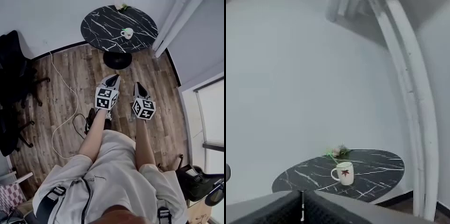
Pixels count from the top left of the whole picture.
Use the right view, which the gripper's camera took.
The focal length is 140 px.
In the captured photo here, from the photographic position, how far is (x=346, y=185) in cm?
66.5

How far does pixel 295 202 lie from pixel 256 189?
1.540m

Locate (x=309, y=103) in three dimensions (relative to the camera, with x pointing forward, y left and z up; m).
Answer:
(1.358, 0.268, 0.083)

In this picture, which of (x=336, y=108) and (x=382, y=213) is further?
(x=336, y=108)

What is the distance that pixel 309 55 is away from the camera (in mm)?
1389

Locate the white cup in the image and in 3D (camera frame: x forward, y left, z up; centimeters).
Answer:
(342,171), at (65.5, -3.0, -27.9)

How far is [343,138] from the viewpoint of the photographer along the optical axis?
4.592ft

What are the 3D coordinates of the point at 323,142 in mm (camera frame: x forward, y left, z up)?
(1361, 131, -291)

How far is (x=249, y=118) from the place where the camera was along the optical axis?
1.229m

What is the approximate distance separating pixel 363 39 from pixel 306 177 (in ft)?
4.798

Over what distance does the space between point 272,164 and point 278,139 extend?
0.879 ft

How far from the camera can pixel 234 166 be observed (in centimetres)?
116.0

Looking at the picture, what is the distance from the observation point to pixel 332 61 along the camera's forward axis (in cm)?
143.0

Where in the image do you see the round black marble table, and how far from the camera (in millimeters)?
(376, 160), 944 millimeters

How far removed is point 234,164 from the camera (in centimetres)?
116.2

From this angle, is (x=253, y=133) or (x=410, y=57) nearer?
(x=410, y=57)

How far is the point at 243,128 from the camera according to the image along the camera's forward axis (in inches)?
47.65

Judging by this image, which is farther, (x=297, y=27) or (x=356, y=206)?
(x=297, y=27)

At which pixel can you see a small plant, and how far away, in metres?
(336,151), 1.238 metres

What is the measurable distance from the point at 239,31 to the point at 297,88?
3.221 ft
